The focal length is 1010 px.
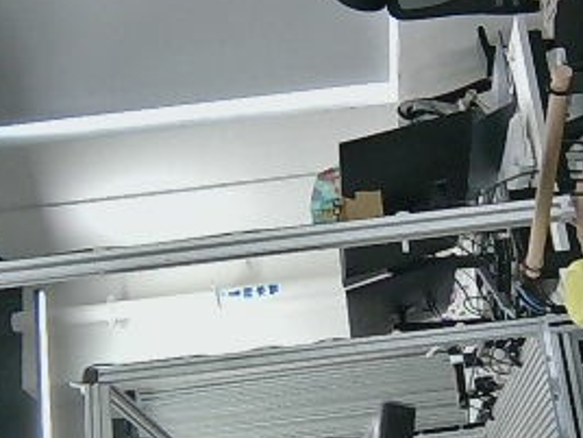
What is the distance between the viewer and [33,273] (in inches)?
59.13

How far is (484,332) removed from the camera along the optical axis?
202.0cm

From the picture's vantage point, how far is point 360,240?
146.6cm

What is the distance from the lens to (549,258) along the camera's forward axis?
93.9cm
